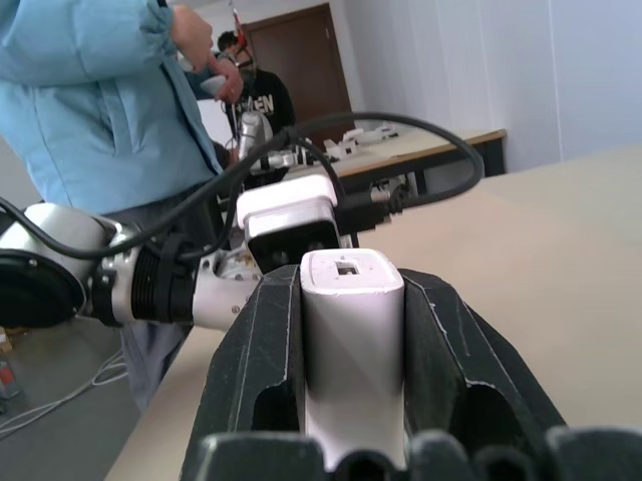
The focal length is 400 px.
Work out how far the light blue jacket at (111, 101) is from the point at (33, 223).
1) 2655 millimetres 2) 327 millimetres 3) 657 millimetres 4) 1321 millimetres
3
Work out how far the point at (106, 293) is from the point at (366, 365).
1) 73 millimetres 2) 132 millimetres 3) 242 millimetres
3
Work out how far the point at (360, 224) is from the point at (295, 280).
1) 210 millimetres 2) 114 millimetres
2
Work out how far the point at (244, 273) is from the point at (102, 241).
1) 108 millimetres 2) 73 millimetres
1
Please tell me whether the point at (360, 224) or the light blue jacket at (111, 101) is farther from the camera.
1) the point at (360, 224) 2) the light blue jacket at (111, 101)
2
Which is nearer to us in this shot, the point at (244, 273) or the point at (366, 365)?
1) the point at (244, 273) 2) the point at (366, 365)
2
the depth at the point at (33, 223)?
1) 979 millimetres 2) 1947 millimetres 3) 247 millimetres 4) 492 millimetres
3
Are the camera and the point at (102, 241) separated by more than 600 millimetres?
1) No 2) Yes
1
